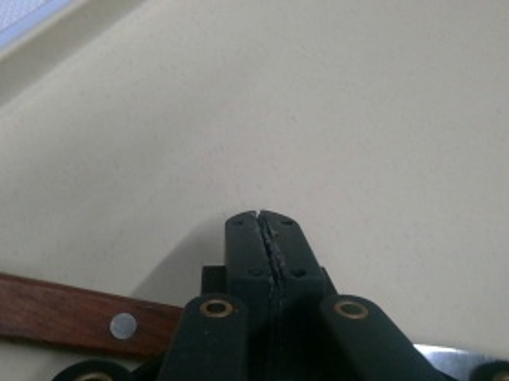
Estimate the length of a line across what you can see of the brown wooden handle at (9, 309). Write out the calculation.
True size ≈ 1.4 cm
Endpoints: (5, 338), (14, 276)
Size in pixels = √((14 - 5)² + (338 - 276)²) = 63 px
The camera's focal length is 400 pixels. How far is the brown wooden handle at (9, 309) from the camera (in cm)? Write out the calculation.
Distance = focal length × true size / size in pixels = 400 × 1.4 / 63 = 8.9 cm
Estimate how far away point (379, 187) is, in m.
0.131
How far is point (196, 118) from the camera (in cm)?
12.9
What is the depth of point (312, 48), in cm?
14.8
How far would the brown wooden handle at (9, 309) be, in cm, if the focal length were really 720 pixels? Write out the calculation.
Distance = focal length × true size / size in pixels = 720 × 1.4 / 63 = 16.0 cm
